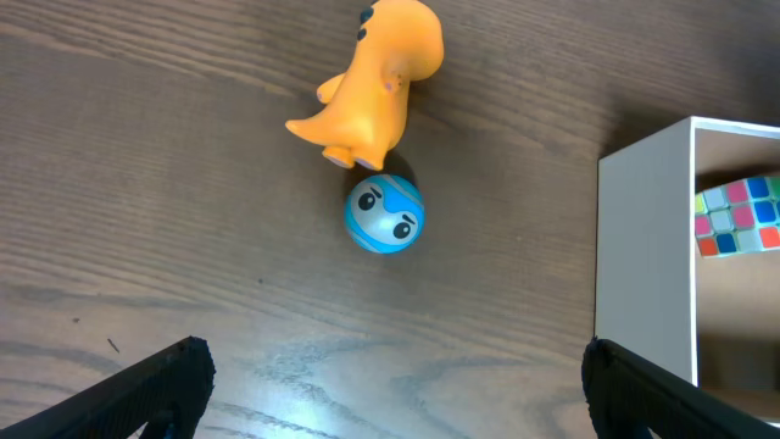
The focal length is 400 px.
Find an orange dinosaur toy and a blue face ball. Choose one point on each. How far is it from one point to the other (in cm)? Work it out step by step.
Orange dinosaur toy: pixel (358, 123), depth ≈ 27.6 cm
Blue face ball: pixel (385, 211), depth ≈ 26.6 cm
Gap in the image plane ≈ 6.4 cm
Depth gap = 27.6 - 26.6 = 1.0 cm
Total distance = sqrt(gap in the image plane^2 + depth gap^2) = sqrt(6.4^2 + 1.0^2) = 6.5 cm
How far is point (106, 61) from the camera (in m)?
0.325
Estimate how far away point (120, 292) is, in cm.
30.1
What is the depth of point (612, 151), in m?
0.354
